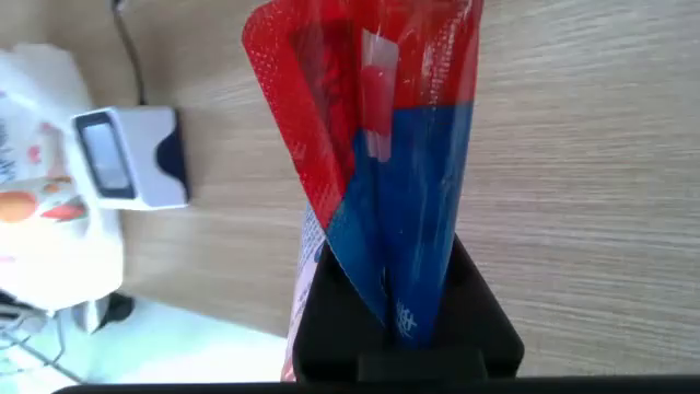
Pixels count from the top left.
Between the point at (643, 20) and the point at (491, 178), what's the distance?
A: 0.6 inches
B: 4.1 inches
C: 1.2 inches
D: 2.2 inches
B
Between the point at (142, 80) and the point at (525, 32), what's the distance?
A: 26.4 inches
B: 15.2 inches
C: 8.7 inches
D: 46.0 inches
B
Between the point at (155, 36) and the point at (25, 30), what's the distance?
A: 26.7 inches
B: 6.9 inches
C: 13.5 inches
D: 3.5 inches
C
Distance of the point at (643, 20) from the lens?
A: 3.8 inches
B: 6.7 inches
B
Depth-wise, which is further back, the point at (25, 30) or the point at (155, 36)?
A: the point at (25, 30)
B: the point at (155, 36)
A
More than 25 inches between the camera and the point at (66, 134)?
A: No
B: Yes
A
Need the farther of the point at (491, 178) and the point at (142, 80) from the camera.
A: the point at (491, 178)
B: the point at (142, 80)
B
Please report the distance between the lens and the point at (525, 32).
A: 5.4 inches
B: 7.7 inches
B
